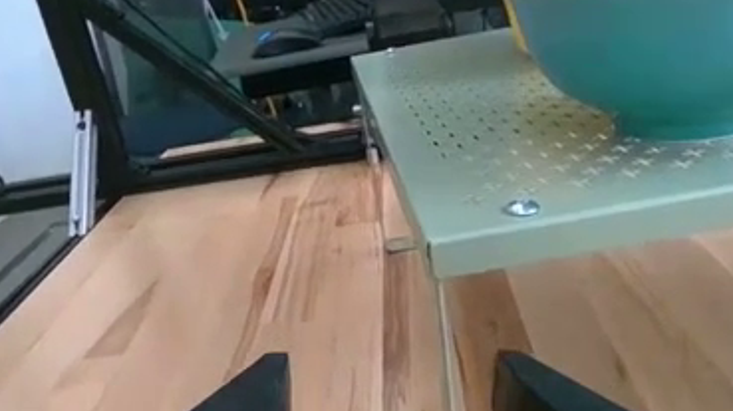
1. What is the lateral distance, with direction, from the gripper tips to the patterned bowl near 686,46? I need it in inches. Answer in a sentence.
The left/right displacement of the patterned bowl near 686,46 relative to the tool tip is 3.2 in right.
2. How much approach distance remains between the fingertips and the patterned bowl near 686,46? I need it in inches. Answer in a sentence.
The forward distance from the fingertips along the approach axis to the patterned bowl near 686,46 is 3.4 in.
